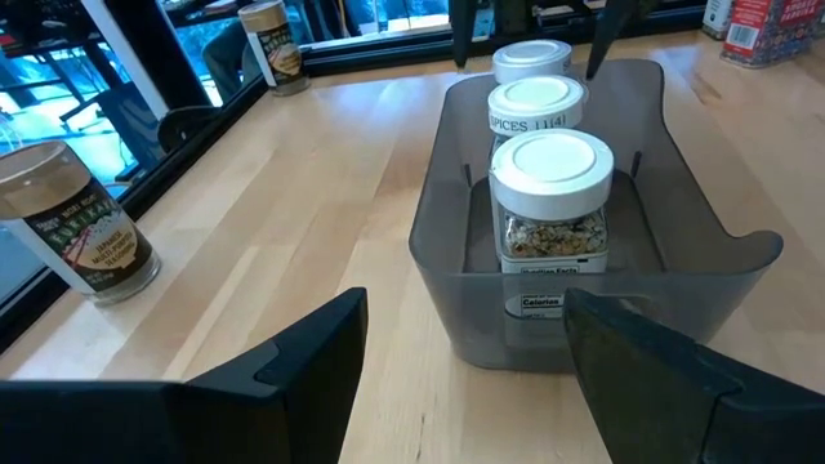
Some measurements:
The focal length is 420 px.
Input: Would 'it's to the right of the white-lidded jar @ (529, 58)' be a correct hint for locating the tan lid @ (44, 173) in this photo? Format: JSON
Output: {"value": "no"}
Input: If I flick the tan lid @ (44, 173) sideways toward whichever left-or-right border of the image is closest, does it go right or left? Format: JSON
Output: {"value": "left"}
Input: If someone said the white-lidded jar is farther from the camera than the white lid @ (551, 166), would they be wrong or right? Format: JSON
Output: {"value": "right"}
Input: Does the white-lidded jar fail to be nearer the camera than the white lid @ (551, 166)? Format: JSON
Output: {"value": "yes"}
